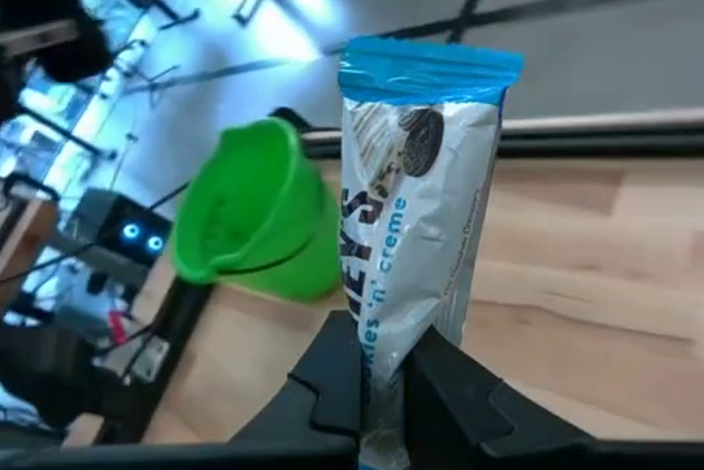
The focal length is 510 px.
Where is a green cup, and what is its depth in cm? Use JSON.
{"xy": [253, 239], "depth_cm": 40.0}
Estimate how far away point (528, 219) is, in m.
0.41
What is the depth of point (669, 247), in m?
0.33
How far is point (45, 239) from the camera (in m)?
1.48
